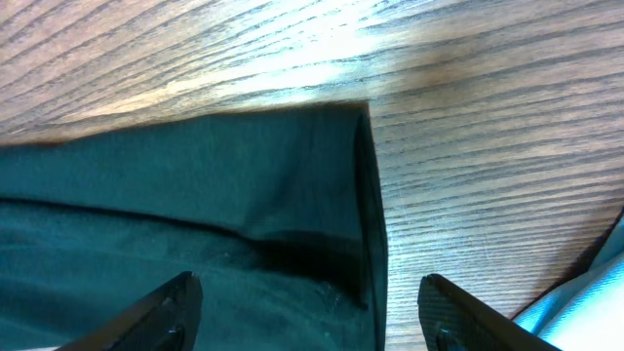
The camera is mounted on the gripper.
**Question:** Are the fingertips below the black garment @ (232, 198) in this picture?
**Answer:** yes

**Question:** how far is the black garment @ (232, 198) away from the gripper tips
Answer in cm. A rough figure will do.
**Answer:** approximately 9 centimetres

